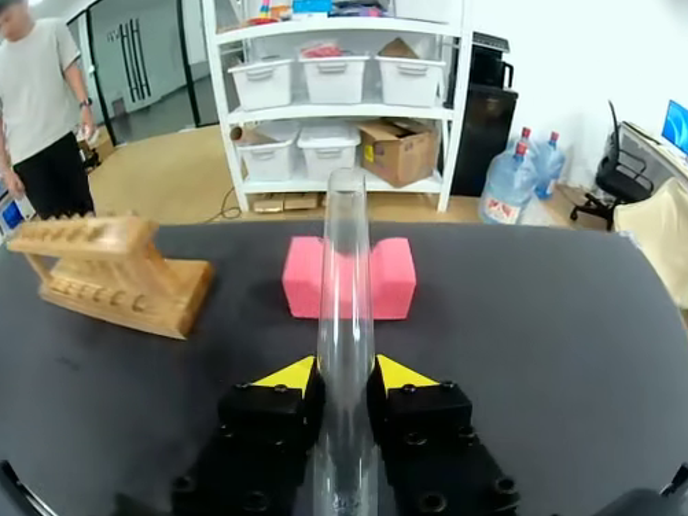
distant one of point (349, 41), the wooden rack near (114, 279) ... point (349, 41)
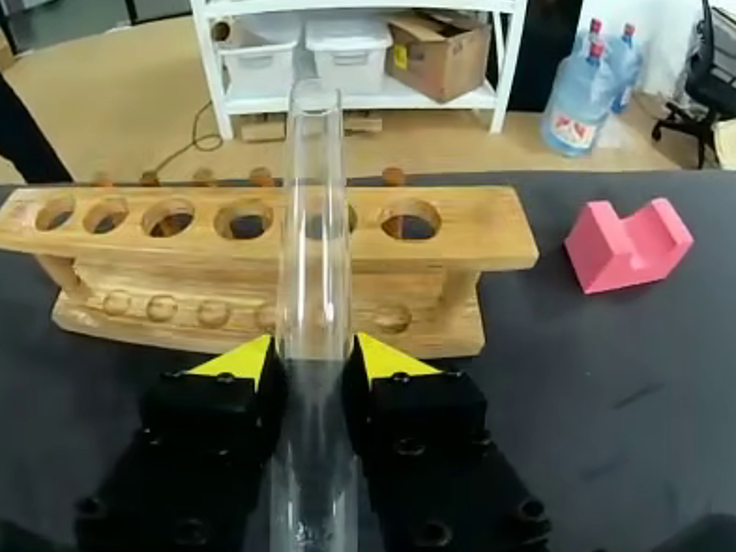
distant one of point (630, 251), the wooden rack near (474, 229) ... point (630, 251)
